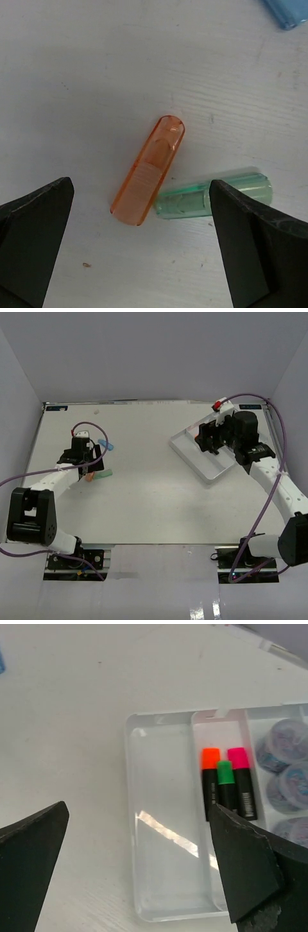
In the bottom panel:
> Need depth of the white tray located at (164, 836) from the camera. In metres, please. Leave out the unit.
0.35
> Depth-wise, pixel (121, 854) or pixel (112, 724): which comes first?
pixel (121, 854)
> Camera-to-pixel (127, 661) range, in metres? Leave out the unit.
0.43
